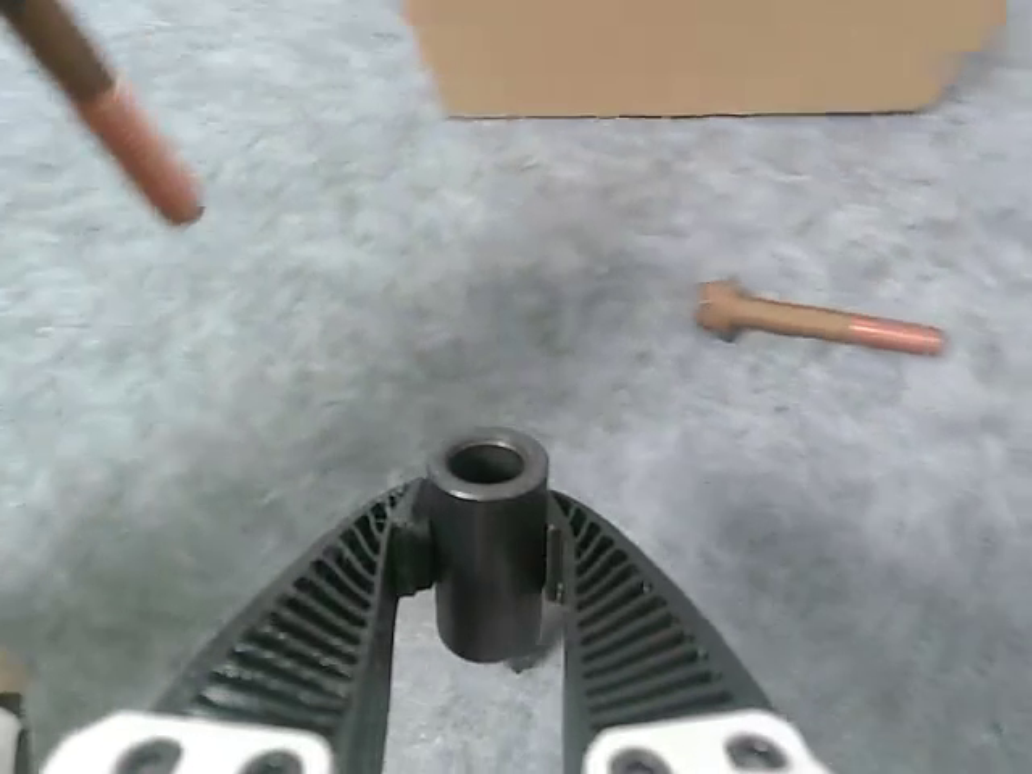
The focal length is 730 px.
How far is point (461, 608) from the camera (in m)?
0.126
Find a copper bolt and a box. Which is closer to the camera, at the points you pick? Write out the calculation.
Copper bolt: at (729, 313), depth ~ 23.1 cm
Box: at (503, 57), depth ~ 26.5 cm
Comparison: 23.1 < 26.5
Closer: copper bolt
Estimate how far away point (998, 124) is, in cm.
26.4
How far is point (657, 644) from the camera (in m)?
0.092
